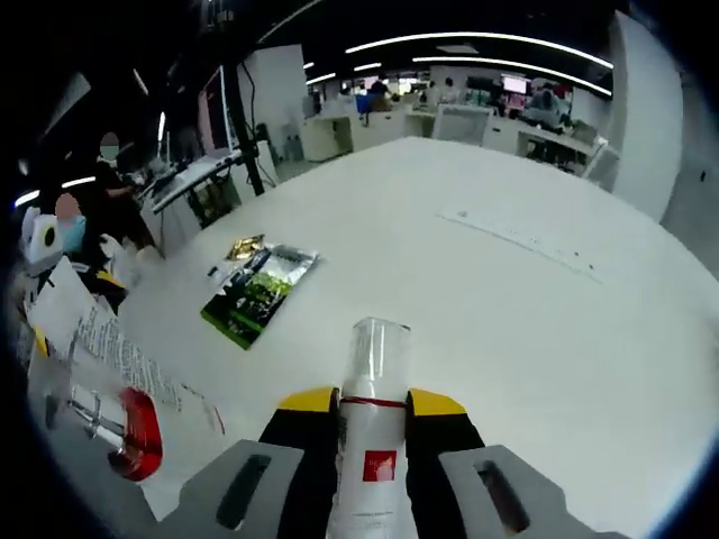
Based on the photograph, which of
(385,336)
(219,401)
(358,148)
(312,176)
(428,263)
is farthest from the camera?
(358,148)

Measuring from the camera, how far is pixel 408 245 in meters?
0.310

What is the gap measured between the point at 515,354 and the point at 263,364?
23.5 centimetres

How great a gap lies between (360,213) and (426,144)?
0.597 meters

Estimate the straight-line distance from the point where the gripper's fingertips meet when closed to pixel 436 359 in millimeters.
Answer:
76

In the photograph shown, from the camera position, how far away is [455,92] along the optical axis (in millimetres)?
3673

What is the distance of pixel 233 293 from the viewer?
27.5 cm

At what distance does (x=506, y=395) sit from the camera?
15.5cm

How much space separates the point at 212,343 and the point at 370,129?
9.185ft

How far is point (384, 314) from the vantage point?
0.232 meters

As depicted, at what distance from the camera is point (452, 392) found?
0.167m

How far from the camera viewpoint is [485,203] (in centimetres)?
38.4

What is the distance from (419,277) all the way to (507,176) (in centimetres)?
44.4

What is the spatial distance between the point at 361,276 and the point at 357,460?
0.213 metres

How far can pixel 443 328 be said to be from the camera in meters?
0.212

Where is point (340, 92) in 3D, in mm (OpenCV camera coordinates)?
(-726, -4076, 3932)

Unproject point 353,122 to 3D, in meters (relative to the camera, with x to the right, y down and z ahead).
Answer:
(-0.259, -1.932, 2.448)

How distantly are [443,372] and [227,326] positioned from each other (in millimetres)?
237

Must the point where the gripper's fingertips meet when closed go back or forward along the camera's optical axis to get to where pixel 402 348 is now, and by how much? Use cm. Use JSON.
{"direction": "back", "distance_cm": 1.8}

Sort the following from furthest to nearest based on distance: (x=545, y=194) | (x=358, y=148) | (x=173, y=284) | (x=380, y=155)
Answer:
(x=358, y=148)
(x=380, y=155)
(x=545, y=194)
(x=173, y=284)

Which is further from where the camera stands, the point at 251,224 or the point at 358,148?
the point at 358,148

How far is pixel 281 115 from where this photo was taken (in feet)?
10.219

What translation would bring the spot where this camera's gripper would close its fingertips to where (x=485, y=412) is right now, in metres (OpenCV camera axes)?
(0.075, 0.048, 0.022)

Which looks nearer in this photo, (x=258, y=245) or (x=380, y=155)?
(x=258, y=245)

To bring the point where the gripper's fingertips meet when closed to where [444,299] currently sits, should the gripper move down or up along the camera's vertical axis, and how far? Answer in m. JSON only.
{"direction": "up", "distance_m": 0.035}

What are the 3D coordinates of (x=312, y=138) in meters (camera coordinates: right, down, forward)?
(-0.940, -2.165, 3.081)

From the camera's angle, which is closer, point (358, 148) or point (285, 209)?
point (285, 209)
